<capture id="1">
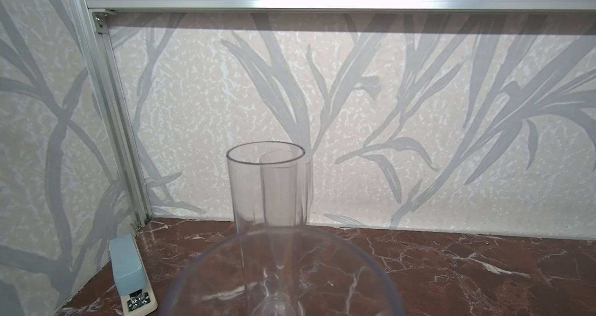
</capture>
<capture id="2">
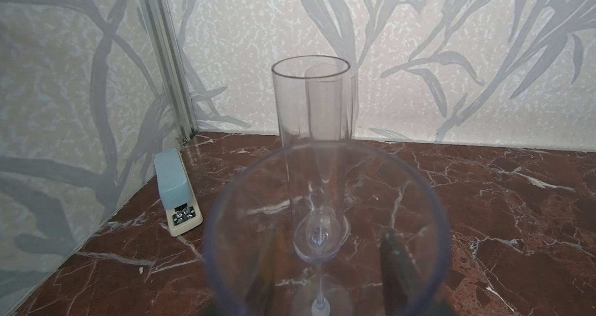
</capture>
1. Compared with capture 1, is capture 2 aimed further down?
yes
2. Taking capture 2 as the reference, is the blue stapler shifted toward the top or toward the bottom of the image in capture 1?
toward the bottom
